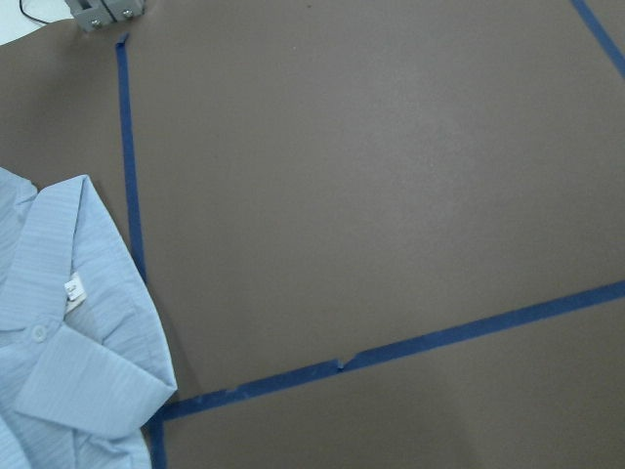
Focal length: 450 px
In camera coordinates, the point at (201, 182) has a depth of 0.359 m.
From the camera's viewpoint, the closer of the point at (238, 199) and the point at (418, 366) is the point at (418, 366).
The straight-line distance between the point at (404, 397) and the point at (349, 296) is 0.071 m.
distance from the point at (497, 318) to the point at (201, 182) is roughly 0.237 m
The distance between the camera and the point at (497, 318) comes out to 0.281 m.
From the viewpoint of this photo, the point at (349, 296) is 0.301 m away.
